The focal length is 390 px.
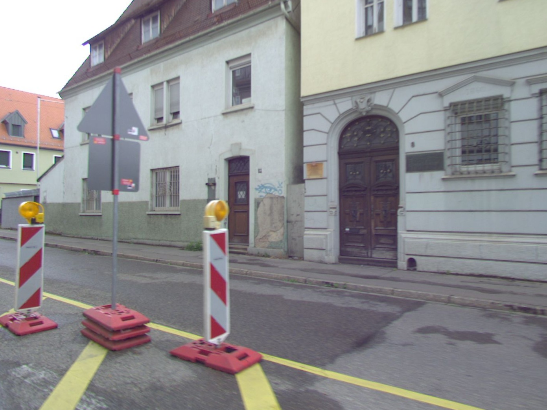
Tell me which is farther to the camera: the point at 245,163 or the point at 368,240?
the point at 245,163

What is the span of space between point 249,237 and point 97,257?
4.59 metres

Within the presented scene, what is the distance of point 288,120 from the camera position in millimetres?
11295

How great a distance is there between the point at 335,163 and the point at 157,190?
8041 millimetres

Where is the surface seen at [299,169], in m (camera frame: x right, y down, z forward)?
(0.78, -1.02, 11.65)

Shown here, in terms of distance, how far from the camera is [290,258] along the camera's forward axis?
10700 millimetres

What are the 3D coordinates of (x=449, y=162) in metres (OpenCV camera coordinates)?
(3.85, -0.91, 8.49)

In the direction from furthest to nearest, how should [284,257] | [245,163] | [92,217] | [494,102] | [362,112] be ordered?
[92,217], [245,163], [284,257], [362,112], [494,102]

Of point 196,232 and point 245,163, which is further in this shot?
point 196,232

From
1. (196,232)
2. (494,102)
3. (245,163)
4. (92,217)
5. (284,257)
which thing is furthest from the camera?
(92,217)

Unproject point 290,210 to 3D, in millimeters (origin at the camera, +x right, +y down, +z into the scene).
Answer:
(486, 150, 11151)

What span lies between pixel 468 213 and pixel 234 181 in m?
6.96

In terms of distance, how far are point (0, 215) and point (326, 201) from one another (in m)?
32.8

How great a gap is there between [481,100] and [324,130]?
12.4ft

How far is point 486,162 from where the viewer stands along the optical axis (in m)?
8.30

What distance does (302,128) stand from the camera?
11.8m

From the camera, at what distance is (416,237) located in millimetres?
8834

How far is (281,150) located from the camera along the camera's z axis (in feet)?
36.7

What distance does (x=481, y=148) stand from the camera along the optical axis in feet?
27.6

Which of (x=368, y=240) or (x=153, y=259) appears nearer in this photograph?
(x=368, y=240)

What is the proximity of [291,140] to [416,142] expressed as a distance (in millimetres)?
3729

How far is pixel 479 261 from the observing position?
8.02 meters

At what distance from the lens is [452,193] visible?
8.45m
